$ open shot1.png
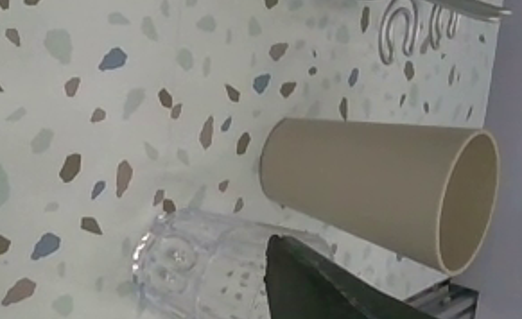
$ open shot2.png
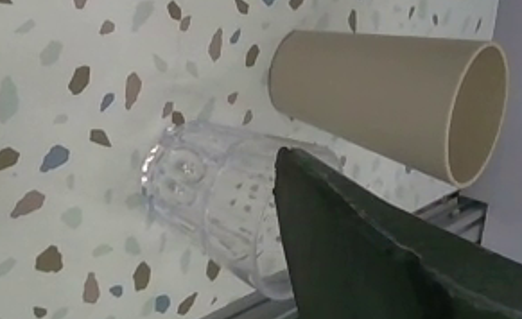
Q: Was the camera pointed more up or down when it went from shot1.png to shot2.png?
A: Down.
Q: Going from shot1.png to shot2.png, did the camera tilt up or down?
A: Down.
